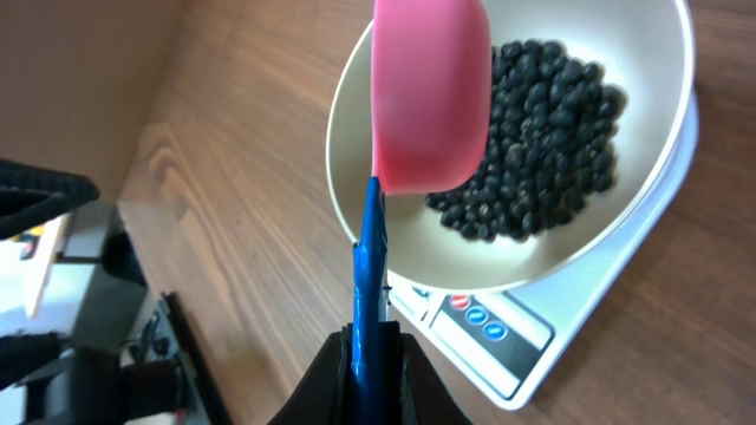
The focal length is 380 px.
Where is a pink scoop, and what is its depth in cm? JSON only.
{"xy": [431, 33], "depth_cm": 10.9}
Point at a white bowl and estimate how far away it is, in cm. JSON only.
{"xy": [629, 34], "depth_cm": 16.4}
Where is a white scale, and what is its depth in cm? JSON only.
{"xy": [502, 332], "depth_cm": 22.5}
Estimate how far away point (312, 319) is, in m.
0.366
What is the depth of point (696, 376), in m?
0.182
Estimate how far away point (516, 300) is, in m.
0.221
